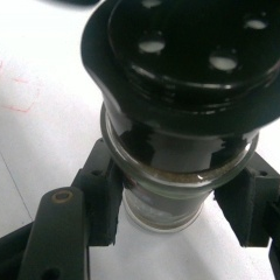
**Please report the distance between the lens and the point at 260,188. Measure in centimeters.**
7.0

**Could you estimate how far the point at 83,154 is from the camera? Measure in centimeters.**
14.7

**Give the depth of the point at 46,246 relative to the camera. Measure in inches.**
2.0

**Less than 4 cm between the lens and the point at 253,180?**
no

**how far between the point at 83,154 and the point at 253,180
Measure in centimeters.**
10.0

